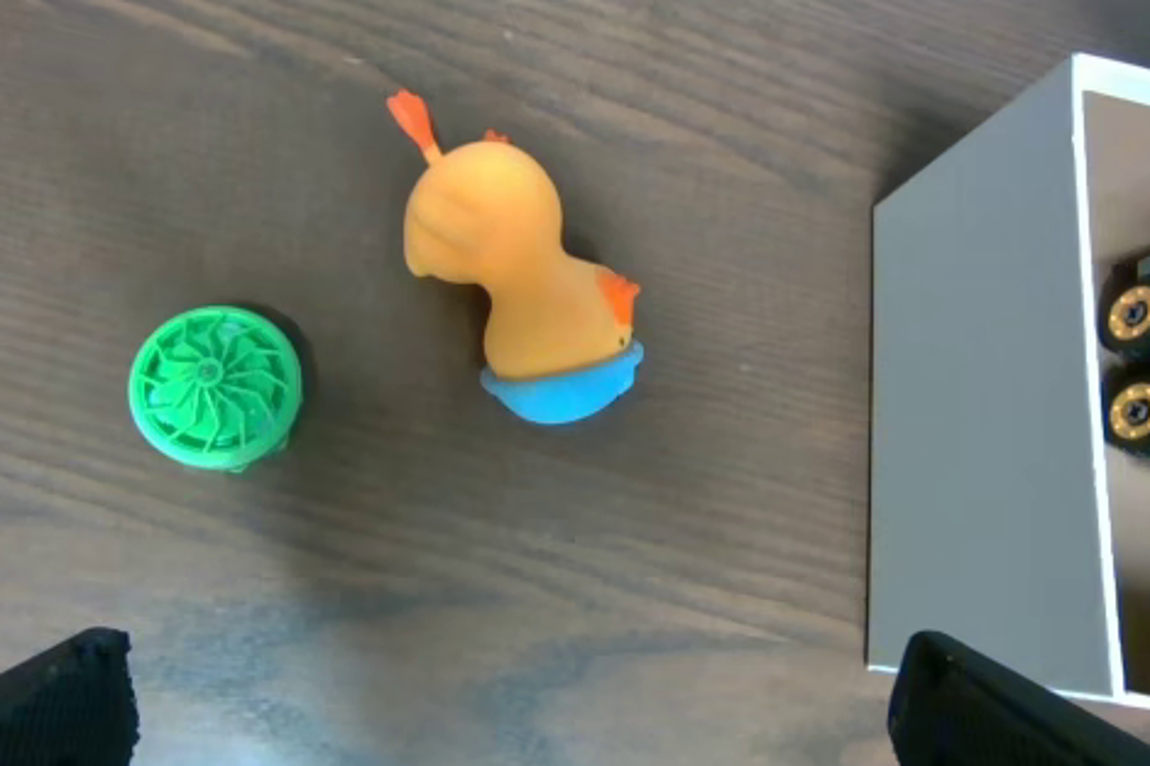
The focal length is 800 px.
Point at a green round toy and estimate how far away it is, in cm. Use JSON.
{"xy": [216, 365], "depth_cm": 24.4}
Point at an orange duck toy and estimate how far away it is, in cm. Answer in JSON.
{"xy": [483, 216], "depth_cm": 25.1}
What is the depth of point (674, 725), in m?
0.27
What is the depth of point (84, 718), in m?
0.09
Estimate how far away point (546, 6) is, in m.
0.33
